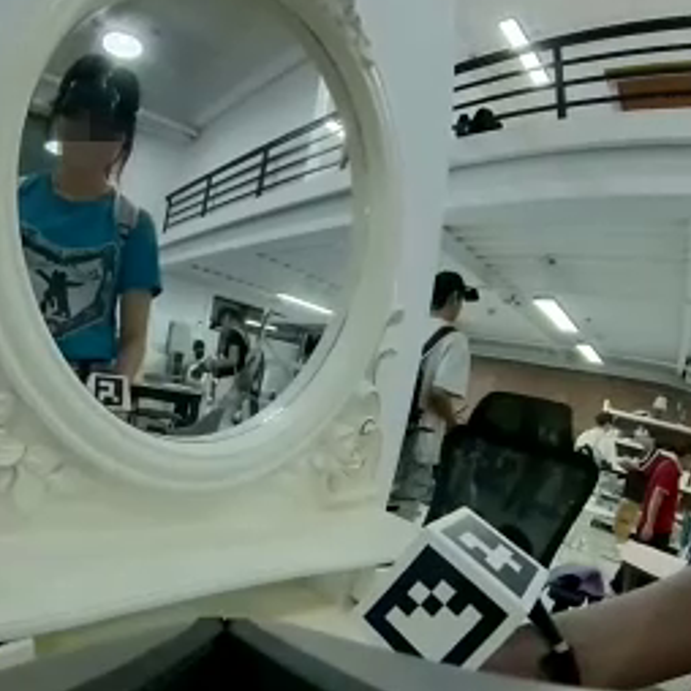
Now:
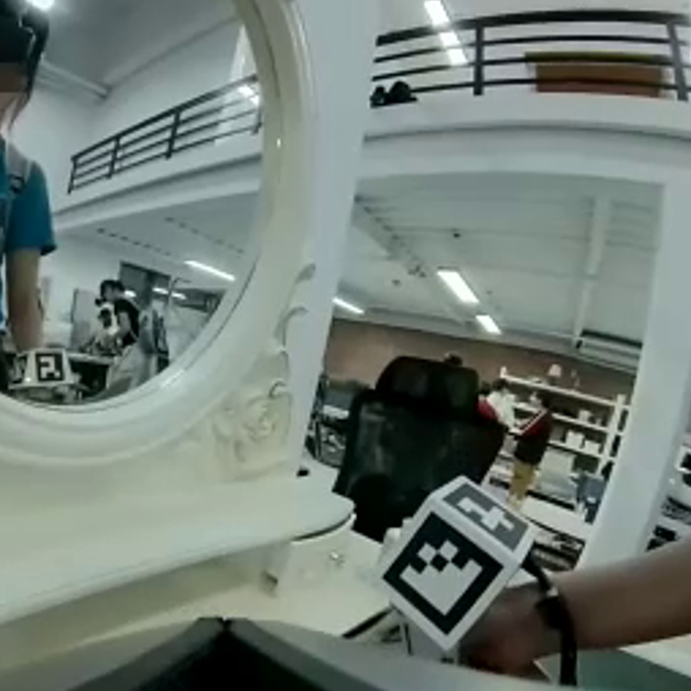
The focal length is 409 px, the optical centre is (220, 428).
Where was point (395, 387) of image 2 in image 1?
[488, 423]
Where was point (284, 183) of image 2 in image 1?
[372, 240]
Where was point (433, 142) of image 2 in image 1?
[520, 169]
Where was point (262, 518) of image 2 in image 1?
[349, 545]
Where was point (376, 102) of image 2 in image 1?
[461, 130]
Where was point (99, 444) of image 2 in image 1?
[211, 471]
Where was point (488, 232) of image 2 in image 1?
[582, 257]
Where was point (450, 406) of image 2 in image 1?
[543, 442]
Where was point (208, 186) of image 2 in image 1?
[298, 222]
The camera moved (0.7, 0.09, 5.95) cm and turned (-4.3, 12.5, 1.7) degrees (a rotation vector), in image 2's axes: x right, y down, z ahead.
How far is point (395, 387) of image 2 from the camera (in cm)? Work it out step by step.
Match in image 1: (488, 423)
Lens distortion: too large to triangulate
Estimated depth ≈ 131.7 cm
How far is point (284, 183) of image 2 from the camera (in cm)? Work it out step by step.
Match in image 1: (372, 240)
Lens distortion: too large to triangulate
Estimated depth ≈ 48.7 cm
